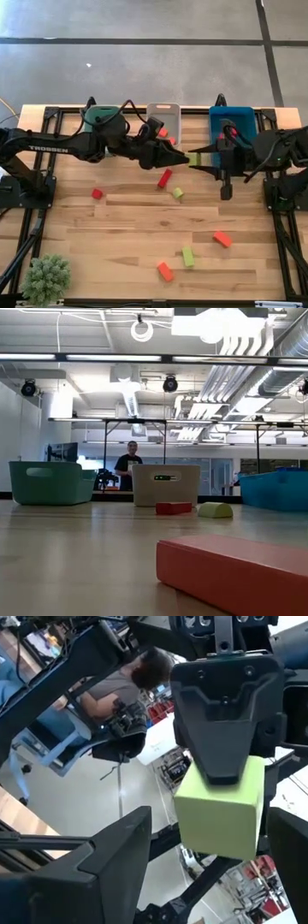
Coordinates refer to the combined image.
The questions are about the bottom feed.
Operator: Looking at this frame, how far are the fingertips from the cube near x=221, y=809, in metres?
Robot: 0.016
